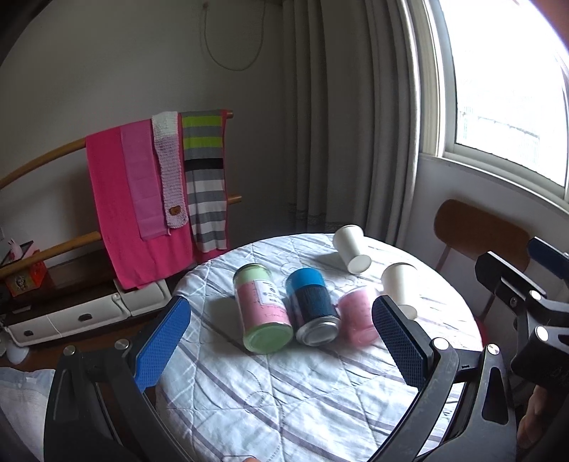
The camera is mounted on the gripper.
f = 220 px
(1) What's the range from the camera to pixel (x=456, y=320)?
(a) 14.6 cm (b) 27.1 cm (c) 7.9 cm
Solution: b
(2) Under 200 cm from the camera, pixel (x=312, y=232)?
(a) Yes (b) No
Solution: a
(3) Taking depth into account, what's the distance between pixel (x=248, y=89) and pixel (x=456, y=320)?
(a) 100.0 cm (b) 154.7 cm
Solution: b
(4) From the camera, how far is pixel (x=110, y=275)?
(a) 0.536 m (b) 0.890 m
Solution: b
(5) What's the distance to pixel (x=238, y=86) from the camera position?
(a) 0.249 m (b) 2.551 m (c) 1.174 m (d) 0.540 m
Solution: c
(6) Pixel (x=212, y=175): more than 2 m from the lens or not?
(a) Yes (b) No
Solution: b
